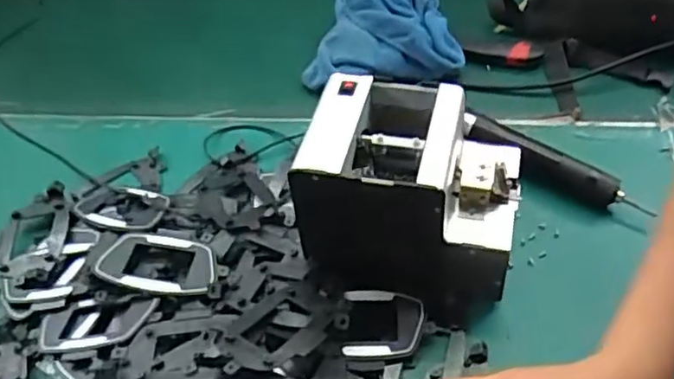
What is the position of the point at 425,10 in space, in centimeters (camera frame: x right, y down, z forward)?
(11.6, -23.4, 84.8)

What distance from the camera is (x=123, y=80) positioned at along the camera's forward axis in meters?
1.095

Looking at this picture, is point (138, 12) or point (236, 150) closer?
point (236, 150)

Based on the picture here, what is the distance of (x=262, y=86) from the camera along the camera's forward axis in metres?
1.172

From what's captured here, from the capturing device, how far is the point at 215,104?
1170 millimetres

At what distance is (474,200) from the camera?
0.549 meters

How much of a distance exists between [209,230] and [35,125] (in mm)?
302

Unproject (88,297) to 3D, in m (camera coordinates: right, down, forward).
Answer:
(-0.215, 0.094, 0.600)

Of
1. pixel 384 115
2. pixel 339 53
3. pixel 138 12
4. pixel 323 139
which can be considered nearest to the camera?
pixel 323 139

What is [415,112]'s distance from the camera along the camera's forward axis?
0.595m

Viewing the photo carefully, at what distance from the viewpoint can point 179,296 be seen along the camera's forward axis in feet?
1.930

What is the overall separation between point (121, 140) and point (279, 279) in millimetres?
300

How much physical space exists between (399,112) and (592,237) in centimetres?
22.6

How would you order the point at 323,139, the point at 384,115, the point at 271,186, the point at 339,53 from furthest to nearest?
the point at 339,53 → the point at 271,186 → the point at 384,115 → the point at 323,139

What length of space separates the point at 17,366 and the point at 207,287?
0.545 ft

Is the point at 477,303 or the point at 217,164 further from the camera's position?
the point at 217,164

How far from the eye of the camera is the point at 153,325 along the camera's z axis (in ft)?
1.828

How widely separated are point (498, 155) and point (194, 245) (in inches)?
11.54

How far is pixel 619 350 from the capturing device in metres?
0.369

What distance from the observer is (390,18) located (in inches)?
31.97

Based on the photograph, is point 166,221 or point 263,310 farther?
point 166,221

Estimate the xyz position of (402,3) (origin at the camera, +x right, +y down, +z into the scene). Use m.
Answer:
(0.085, -0.240, 0.841)

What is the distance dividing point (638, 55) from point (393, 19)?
0.307 metres
